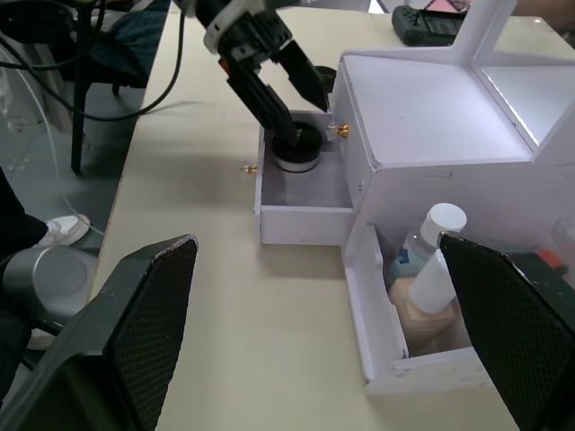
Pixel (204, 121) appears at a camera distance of 0.45 metres.
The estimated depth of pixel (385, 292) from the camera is 0.25 metres.
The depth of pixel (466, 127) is 0.28 metres.
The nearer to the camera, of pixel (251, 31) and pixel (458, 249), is pixel (458, 249).
